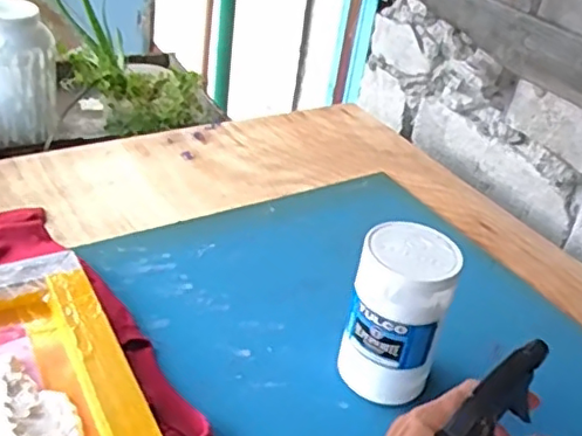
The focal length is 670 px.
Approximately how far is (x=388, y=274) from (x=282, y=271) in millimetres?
261

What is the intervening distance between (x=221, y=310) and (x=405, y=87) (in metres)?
0.777

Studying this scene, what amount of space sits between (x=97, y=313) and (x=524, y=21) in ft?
2.784

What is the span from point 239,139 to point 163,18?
6.130ft

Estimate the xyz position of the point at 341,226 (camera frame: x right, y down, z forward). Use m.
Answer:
(0.071, 0.011, 0.938)

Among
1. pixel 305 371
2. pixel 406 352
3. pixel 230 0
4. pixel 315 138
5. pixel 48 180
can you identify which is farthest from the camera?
pixel 230 0

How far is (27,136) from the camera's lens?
115.7 cm

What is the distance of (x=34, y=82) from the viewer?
44.19 inches

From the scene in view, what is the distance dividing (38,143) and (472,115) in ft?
2.629

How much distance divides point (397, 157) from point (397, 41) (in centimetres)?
33.4

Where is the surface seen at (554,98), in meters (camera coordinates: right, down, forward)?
(0.442, -0.201, 1.114)

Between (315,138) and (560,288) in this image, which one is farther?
(315,138)

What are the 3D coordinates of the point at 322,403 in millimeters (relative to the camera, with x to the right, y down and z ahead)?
(32, 192, 698)

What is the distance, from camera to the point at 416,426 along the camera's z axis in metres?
0.423

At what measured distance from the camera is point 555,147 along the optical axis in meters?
1.119

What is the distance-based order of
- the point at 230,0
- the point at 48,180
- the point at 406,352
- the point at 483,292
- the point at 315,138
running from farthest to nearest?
the point at 230,0, the point at 315,138, the point at 48,180, the point at 483,292, the point at 406,352

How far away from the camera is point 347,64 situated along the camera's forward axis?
1.584m

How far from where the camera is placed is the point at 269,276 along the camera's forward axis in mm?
856

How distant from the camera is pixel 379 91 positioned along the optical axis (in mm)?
1468

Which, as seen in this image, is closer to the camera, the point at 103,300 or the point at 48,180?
the point at 103,300

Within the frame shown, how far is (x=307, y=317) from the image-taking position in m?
0.798

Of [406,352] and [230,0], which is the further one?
[230,0]

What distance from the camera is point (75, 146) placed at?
1092 millimetres
